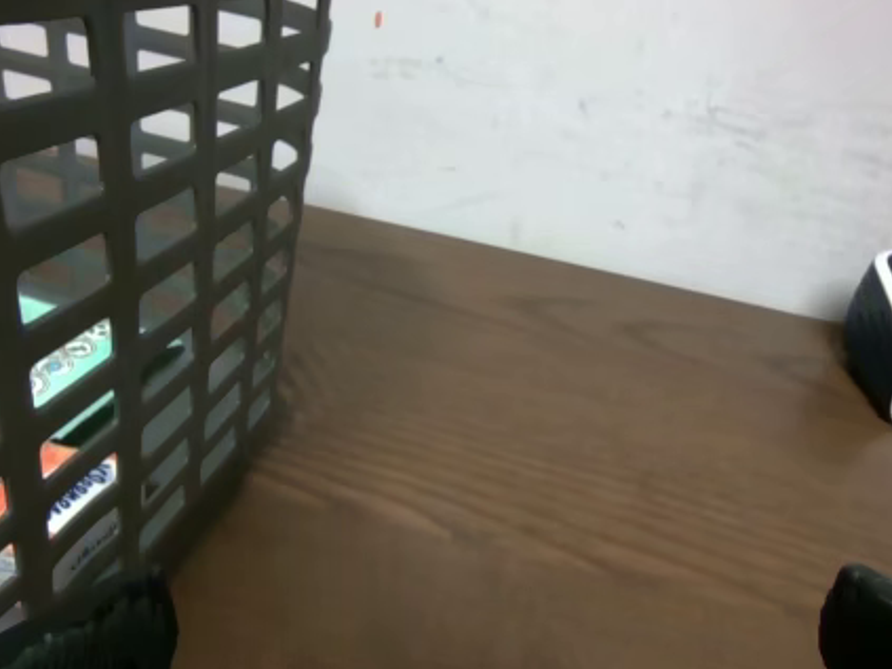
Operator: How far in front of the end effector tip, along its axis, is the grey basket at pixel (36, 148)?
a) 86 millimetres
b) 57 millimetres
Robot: b
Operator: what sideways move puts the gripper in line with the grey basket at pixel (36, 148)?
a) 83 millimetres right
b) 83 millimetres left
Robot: b
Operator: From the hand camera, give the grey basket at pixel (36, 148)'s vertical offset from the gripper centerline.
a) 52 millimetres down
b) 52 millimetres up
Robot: b
